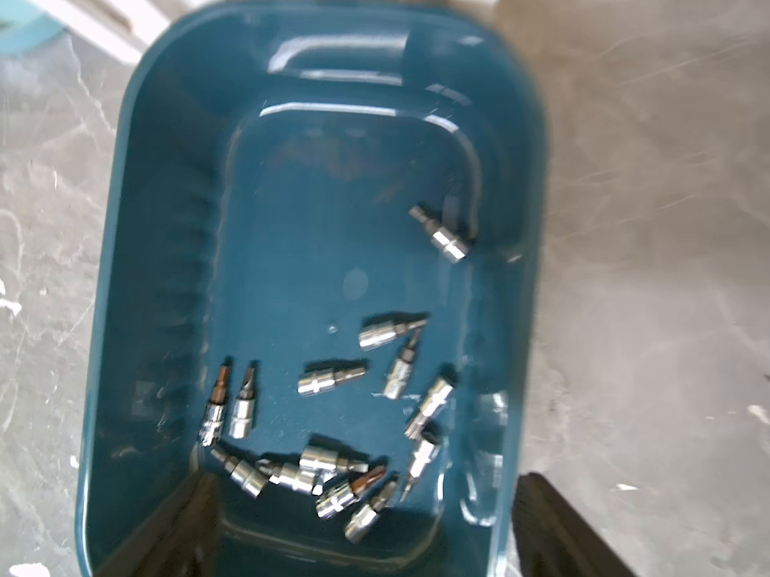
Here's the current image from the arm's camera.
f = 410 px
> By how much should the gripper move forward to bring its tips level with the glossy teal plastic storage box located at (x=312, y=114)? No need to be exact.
17 cm
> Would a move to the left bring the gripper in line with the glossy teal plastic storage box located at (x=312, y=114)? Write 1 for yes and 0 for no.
1
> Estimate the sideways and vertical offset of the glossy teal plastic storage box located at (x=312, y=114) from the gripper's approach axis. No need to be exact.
3 cm left, 5 cm up
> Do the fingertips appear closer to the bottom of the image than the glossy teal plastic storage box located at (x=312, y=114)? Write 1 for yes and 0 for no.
1
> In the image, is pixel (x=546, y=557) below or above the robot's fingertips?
below
